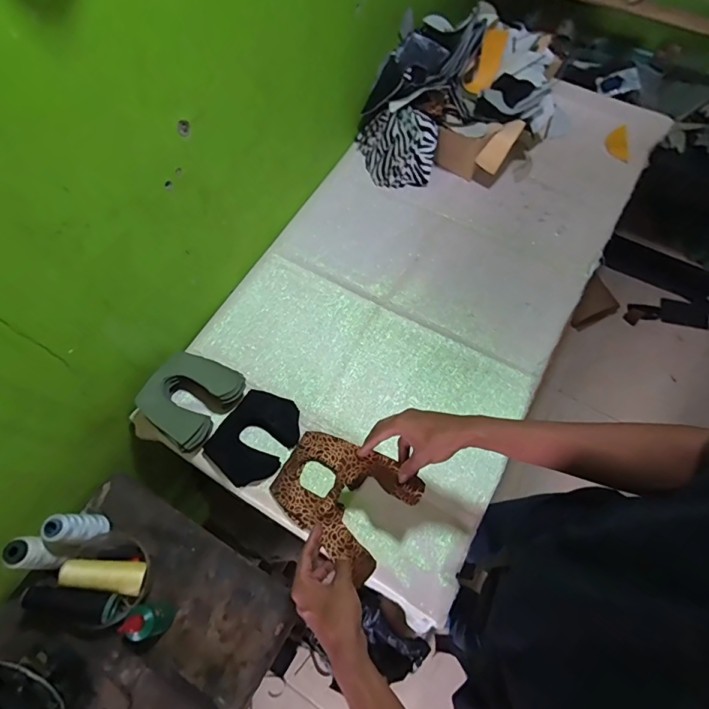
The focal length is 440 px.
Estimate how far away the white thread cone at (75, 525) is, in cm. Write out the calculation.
Edges: (40, 530), (110, 525)
True span: about 10.6 cm
Span in pixels = sqrt((110 - 40)^2 + (530 - 525)^2) = 70 px
Distance = focal length * true span / span in pixels = 440 * 10.6 / 70 = 66.6 cm
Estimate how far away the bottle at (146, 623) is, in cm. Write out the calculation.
Edges: (121, 623), (172, 623)
True span: about 7.3 cm
Span in pixels = 172 - 121 = 51 px
Distance = focal length * true span / span in pixels = 440 * 7.3 / 51 = 63.0 cm
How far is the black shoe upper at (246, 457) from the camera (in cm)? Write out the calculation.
Edges: (291, 400), (225, 476)
True span: about 17.4 cm
Span in pixels = sqrt((291 - 225)^2 + (476 - 400)^2) = 101 px
Distance = focal length * true span / span in pixels = 440 * 17.4 / 101 = 75.8 cm
